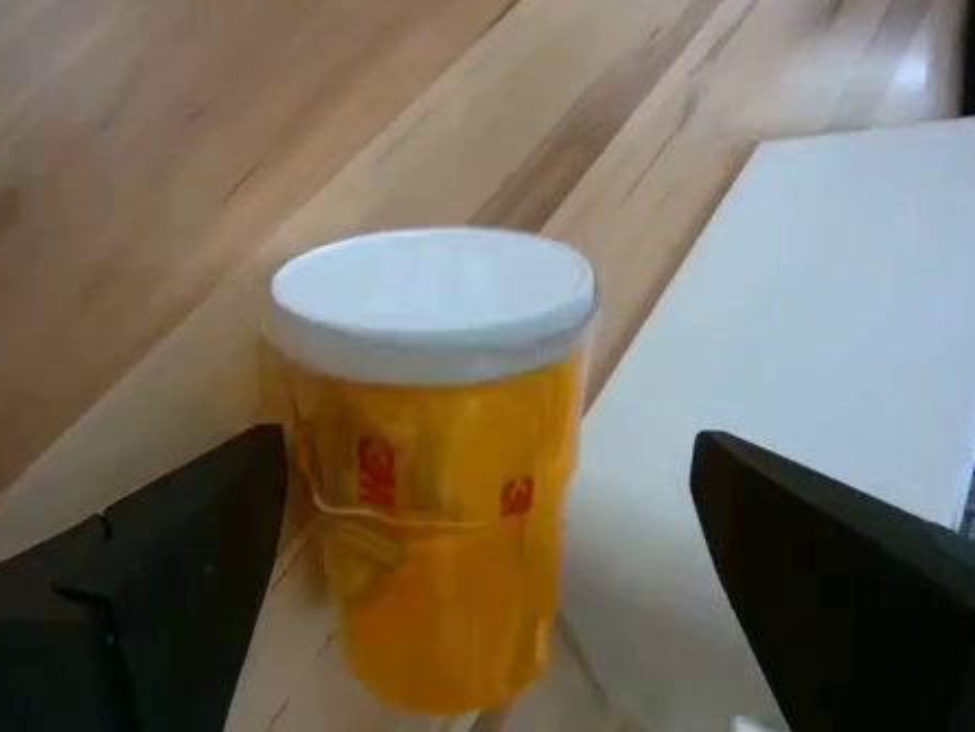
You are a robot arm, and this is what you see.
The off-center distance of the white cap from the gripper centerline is 10 mm left.
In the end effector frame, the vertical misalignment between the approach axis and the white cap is 29 mm up.
